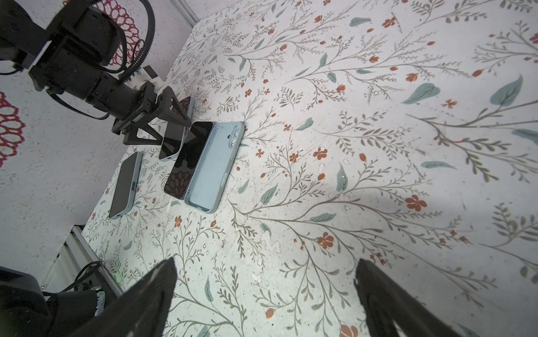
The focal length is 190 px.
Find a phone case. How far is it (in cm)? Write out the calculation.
Position in the image: (208, 181)
Opposite edges: (198, 209), (229, 122)
Apparent span = √((229 − 198)² + (209 − 122)²) = 92 px
Actual span ≈ 15.4 cm
Depth = focal length × actual span / apparent span = 190 × 15.4 / 92 = 31.8 cm
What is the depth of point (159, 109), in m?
0.331
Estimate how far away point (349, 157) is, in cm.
21.7
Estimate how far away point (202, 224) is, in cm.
29.0
